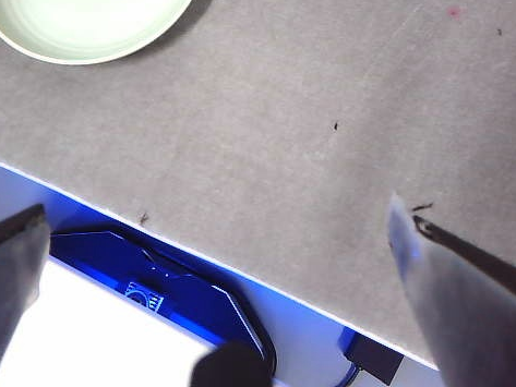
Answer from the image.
If only the right half of the picture were blacked out, would the plate at (58, 15) be mostly blacked out too?
A. no
B. yes
Answer:
A. no
After spinning the image a full circle, would the plate at (58, 15) lie right or left of centre?
A. right
B. left
Answer:
B. left
